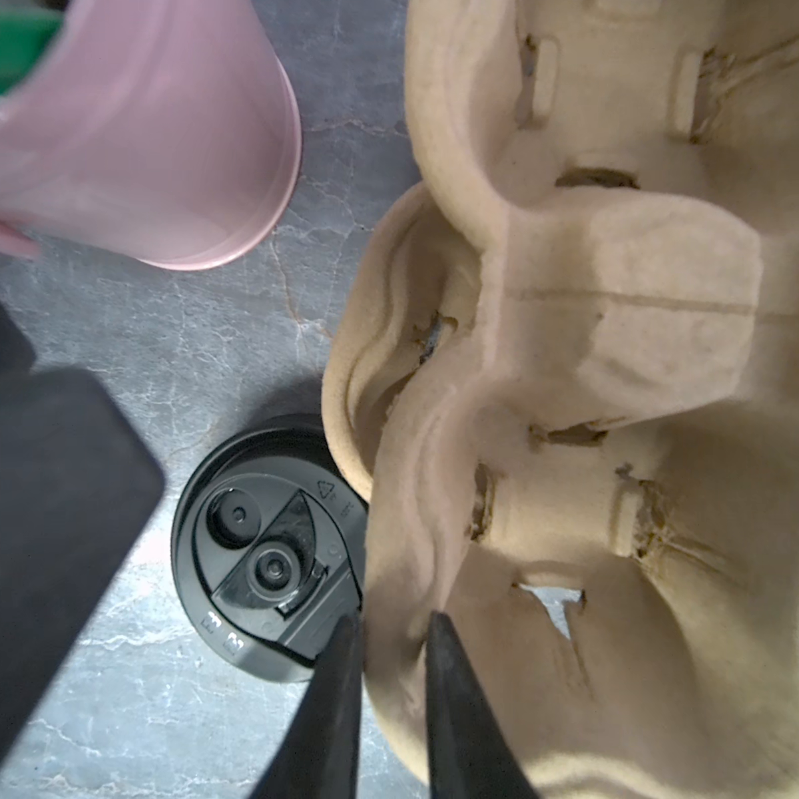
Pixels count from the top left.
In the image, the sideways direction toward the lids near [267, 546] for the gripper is left.
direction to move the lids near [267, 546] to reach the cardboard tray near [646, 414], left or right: right
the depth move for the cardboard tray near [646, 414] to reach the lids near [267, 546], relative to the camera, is farther
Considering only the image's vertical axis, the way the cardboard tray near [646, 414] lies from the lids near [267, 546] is up.
